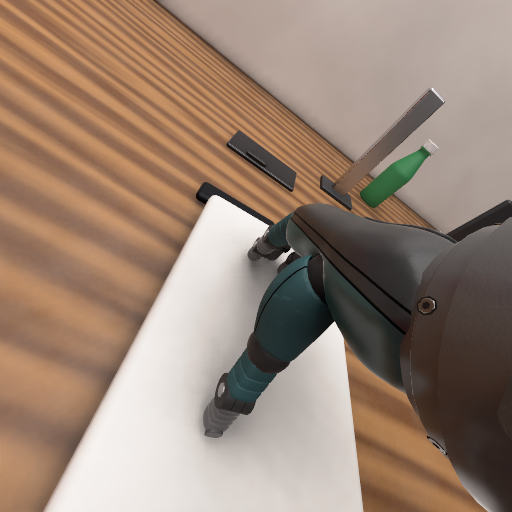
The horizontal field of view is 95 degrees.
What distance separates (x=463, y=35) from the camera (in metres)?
0.54

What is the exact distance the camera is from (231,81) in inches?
23.11

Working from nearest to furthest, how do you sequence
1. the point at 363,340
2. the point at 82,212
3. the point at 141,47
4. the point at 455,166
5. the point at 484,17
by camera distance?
the point at 363,340, the point at 82,212, the point at 141,47, the point at 484,17, the point at 455,166

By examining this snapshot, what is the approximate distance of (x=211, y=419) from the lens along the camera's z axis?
0.12 meters

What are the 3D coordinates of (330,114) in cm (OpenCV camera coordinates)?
(22.3, -42.4, 69.6)

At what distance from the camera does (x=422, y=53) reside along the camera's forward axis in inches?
22.47

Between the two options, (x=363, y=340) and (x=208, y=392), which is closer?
(x=363, y=340)

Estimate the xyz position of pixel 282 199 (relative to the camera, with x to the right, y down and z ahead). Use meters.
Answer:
(0.045, -0.095, 0.392)

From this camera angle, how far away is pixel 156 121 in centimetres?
32.5

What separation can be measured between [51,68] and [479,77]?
881 millimetres

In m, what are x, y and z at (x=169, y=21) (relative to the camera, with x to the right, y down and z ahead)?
(-0.219, -0.595, 0.590)

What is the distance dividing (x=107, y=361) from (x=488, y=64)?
93.8cm

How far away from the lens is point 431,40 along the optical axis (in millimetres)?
553

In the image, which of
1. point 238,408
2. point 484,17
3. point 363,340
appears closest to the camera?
point 363,340

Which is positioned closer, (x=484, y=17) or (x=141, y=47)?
(x=141, y=47)

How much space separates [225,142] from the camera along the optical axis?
1.300 ft

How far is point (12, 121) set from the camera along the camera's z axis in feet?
0.69

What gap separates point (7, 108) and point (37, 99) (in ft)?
0.11

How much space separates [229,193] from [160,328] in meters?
0.22

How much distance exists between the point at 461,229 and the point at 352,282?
68.1 cm

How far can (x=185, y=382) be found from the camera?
137 mm

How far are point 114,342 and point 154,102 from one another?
35.0cm

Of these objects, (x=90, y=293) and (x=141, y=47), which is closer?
(x=90, y=293)
